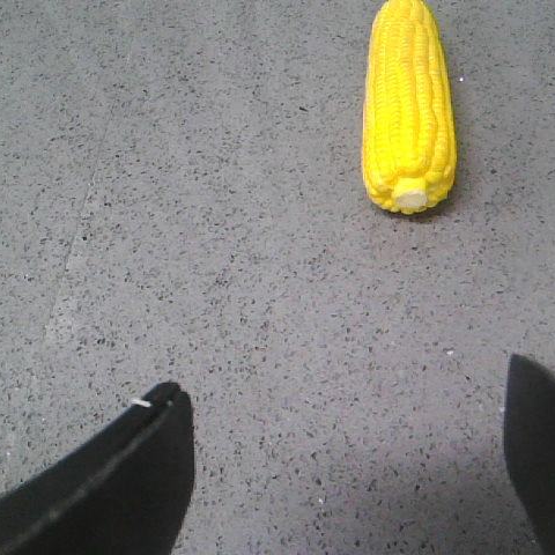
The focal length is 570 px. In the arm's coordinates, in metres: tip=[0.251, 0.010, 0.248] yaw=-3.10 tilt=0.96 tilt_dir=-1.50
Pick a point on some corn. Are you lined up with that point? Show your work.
Corn: pixel (409, 150)
Spot straight below the gripper: (371, 540)
Gap right in the picture ~ 0.027 m
Gap up in the picture ~ 0.167 m
Picture right, in the arm's axes = (cos(yaw), sin(yaw)) = (cos(-3.10), sin(-3.10)) = (-0.999, -0.042)
Picture up, in the arm's axes = (-sin(yaw), cos(yaw)) = (0.042, -0.999)
Move = gap right * picture right + gap up * picture up = 0.027 * (-0.999, -0.042) + 0.167 * (0.042, -0.999) = (-0.020, -0.168) m
Target = tip + move = (0.251, 0.010) + (-0.020, -0.168) = (0.231, -0.158) m
Distance to move = sqrt((-0.020)**2 + (-0.168)**2) = 0.169 m
Lined up (within 0.02 m)? 0.169 >= 0.02, so no
